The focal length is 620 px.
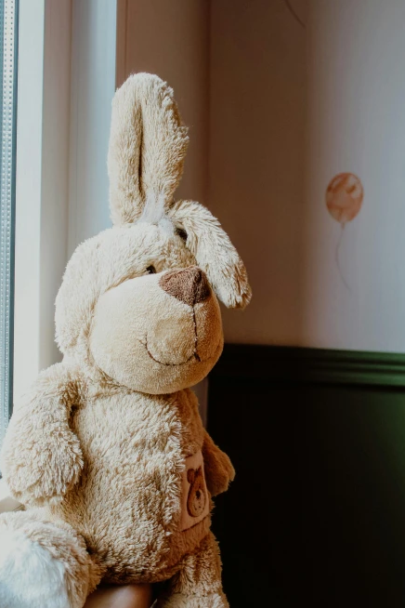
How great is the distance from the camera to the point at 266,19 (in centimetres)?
116

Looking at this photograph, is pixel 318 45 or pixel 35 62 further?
pixel 318 45

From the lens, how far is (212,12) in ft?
3.89

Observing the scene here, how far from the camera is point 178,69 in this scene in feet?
3.23

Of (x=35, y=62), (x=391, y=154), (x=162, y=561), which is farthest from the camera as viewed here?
(x=391, y=154)

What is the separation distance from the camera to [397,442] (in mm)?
1132

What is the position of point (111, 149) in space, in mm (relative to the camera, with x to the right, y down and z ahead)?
(-89, -150, 595)

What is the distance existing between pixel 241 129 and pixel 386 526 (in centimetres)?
79

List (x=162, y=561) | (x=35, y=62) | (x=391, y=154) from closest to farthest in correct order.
(x=162, y=561)
(x=35, y=62)
(x=391, y=154)

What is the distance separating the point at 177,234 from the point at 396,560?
85 cm

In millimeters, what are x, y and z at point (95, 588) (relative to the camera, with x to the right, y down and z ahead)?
(-94, 250, 544)

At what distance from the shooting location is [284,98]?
1.17 meters

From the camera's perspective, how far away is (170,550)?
553 mm

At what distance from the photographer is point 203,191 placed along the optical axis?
3.89 ft

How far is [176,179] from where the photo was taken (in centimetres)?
60

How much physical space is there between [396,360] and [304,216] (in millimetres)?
315

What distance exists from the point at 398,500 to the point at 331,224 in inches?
20.6

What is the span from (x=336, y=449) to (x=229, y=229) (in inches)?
18.2

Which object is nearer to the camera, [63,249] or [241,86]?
[63,249]

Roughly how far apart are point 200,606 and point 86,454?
0.20m

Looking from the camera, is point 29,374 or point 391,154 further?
point 391,154

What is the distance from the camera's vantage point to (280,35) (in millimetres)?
1161

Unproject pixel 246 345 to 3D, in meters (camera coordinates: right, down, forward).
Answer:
(0.09, 0.08, 1.19)
